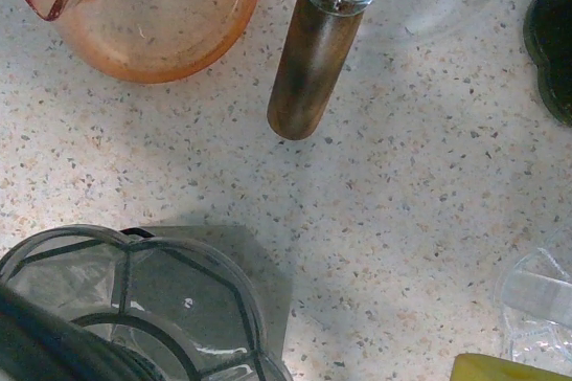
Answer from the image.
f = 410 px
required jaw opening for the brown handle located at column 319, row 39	2.0 centimeters
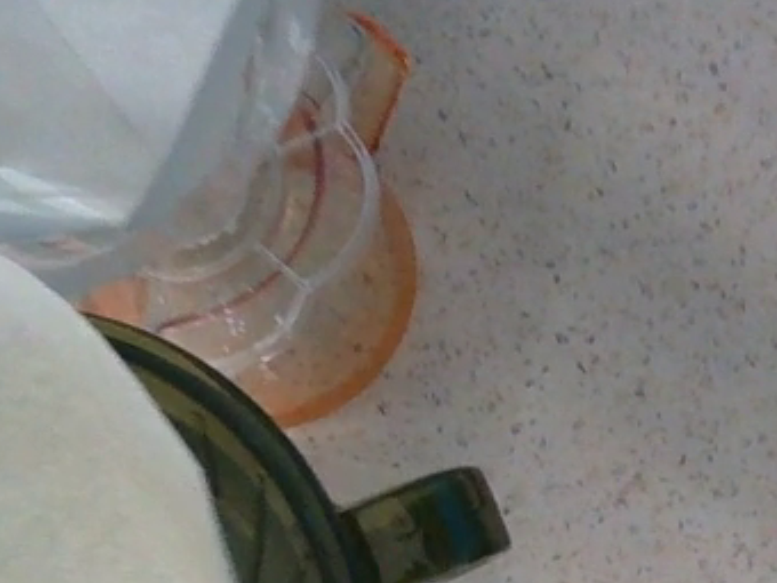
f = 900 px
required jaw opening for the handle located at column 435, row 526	1.4 centimeters
